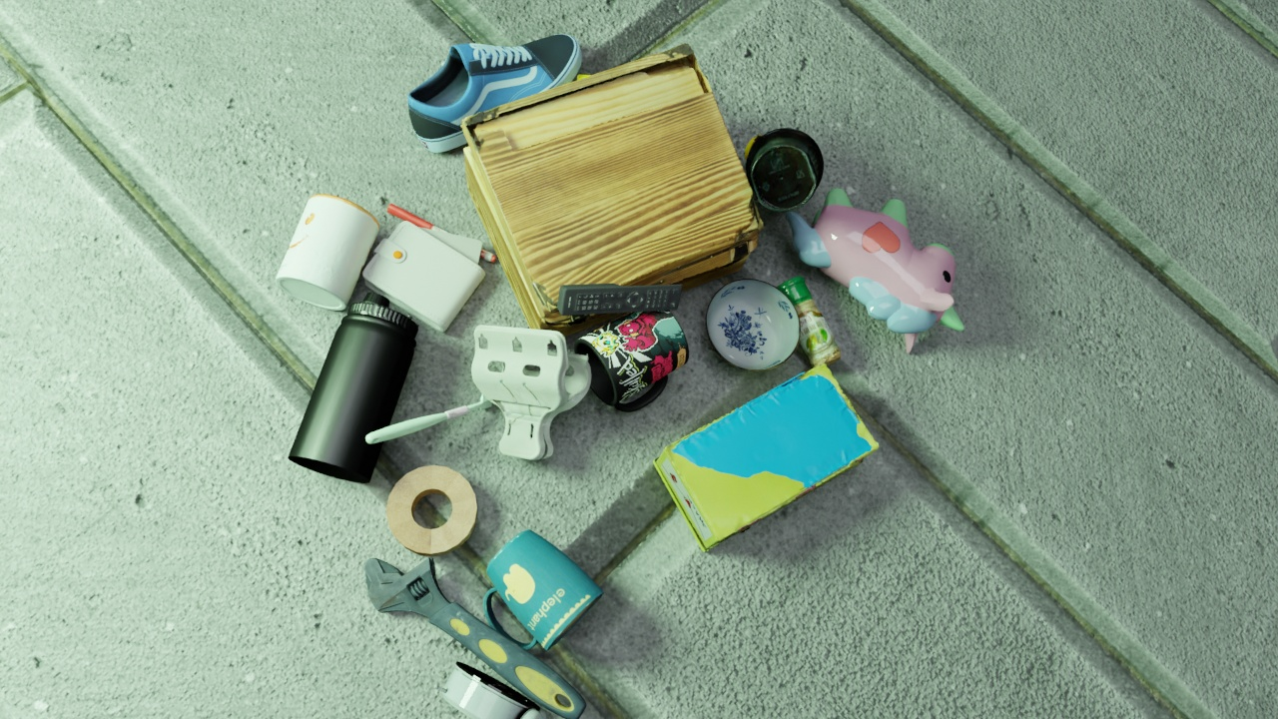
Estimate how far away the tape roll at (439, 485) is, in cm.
97.8
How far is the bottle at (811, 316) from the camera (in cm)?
109.7
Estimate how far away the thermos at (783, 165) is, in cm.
106.9
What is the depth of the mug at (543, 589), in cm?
94.5
